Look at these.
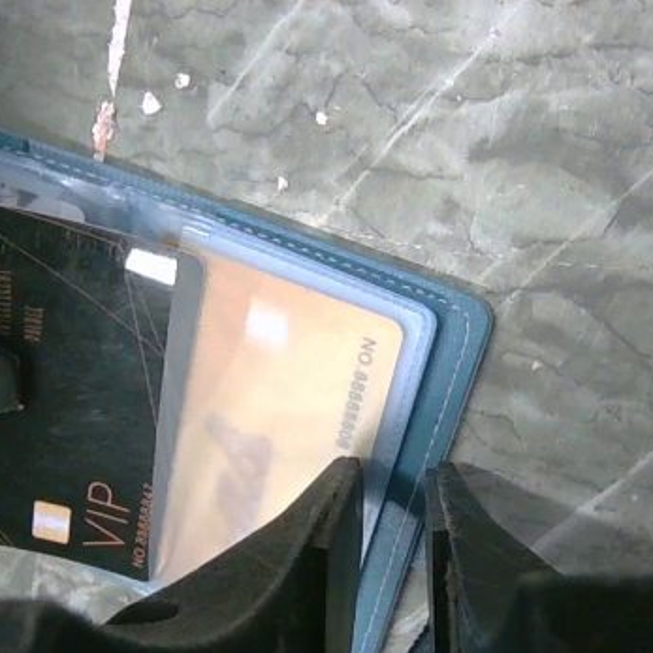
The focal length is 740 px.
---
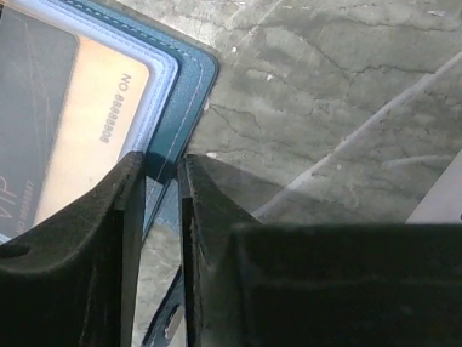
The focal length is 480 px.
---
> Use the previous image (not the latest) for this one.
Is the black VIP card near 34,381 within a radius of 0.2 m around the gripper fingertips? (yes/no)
yes
